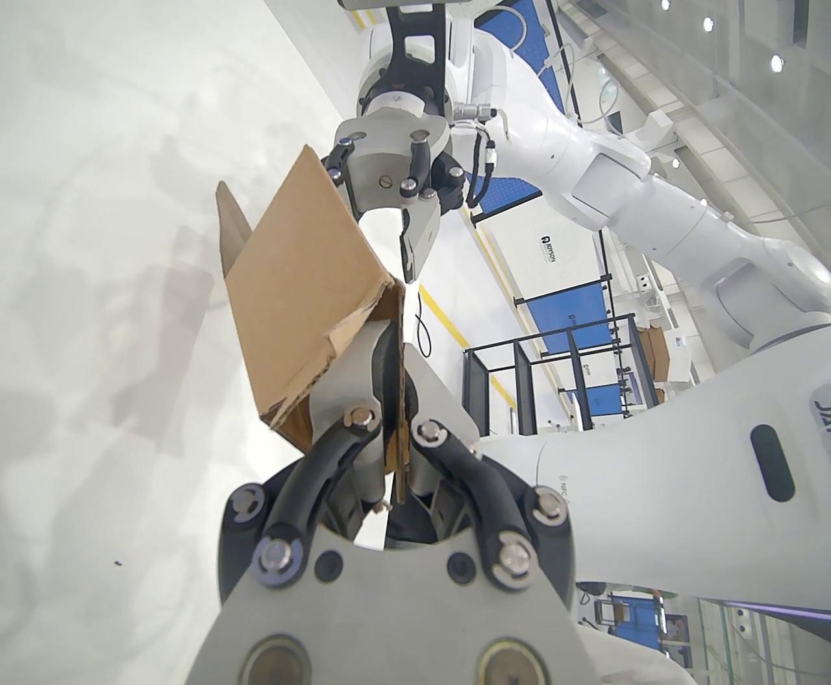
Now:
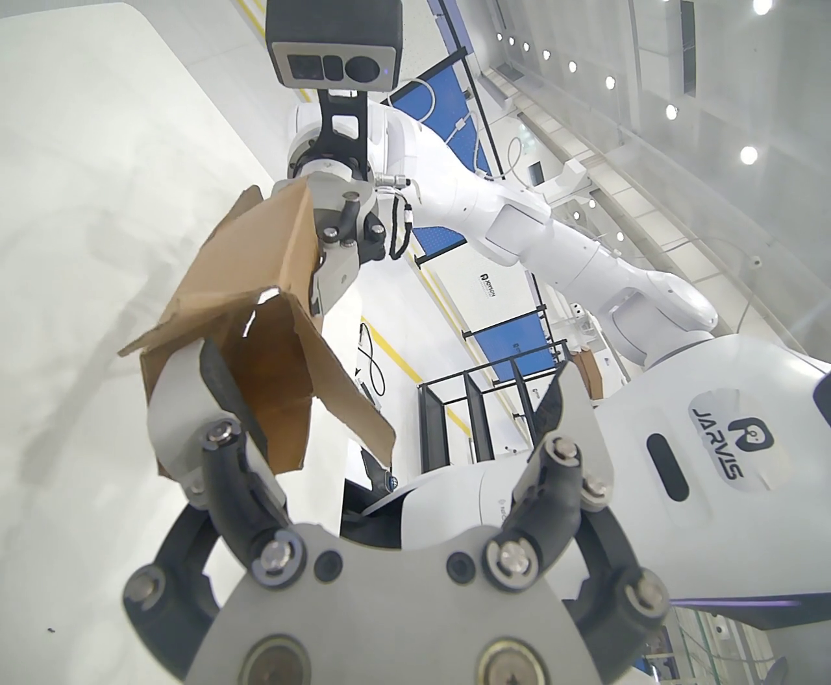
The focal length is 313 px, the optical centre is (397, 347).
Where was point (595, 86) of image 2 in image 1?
[691, 28]
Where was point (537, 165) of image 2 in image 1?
[616, 115]
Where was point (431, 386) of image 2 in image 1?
[477, 352]
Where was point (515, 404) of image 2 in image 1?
[562, 378]
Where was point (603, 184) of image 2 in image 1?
[691, 141]
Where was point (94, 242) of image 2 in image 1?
[166, 172]
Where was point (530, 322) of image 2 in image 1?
[590, 293]
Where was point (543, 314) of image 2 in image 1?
[606, 284]
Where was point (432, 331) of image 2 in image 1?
[482, 296]
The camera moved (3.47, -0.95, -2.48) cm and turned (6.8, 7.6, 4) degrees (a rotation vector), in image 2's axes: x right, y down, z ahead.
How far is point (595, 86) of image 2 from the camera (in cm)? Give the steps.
Same point in image 1: (691, 28)
Lens distortion: too large to triangulate
Estimated depth ≈ 409.0 cm
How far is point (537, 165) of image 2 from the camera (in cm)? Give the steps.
Same point in image 1: (616, 115)
Lens distortion: too large to triangulate
Estimated depth ≈ 492.2 cm
